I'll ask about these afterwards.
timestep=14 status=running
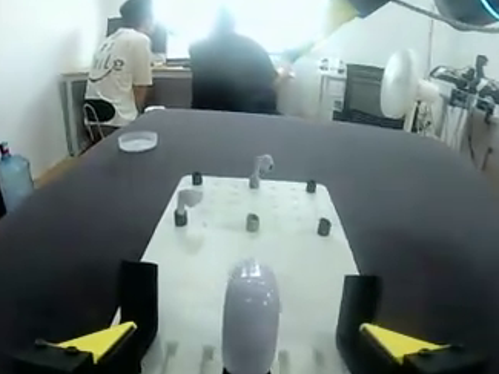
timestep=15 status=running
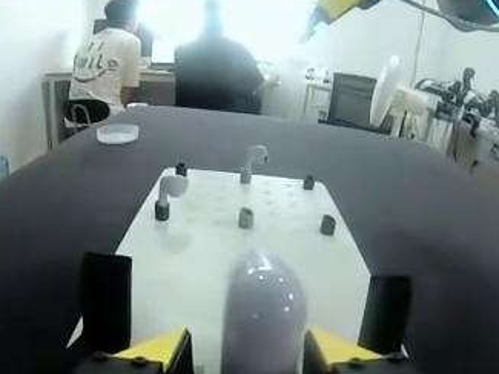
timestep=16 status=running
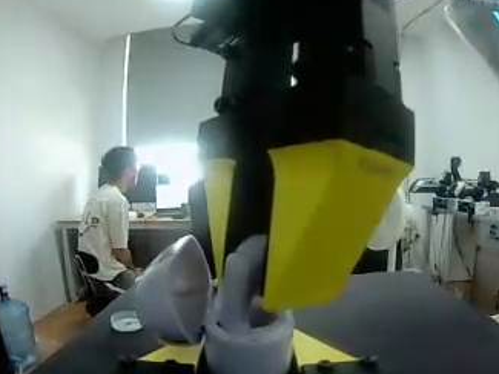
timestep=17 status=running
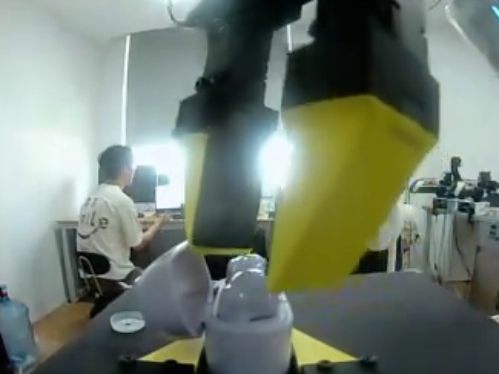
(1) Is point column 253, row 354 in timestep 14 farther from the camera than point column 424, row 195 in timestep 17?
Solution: no
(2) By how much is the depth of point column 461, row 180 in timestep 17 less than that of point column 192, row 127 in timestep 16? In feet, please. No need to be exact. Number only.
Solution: 3
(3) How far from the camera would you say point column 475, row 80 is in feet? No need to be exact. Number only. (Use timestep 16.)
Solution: 8
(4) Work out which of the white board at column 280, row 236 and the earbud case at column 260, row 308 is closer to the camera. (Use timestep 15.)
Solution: earbud case
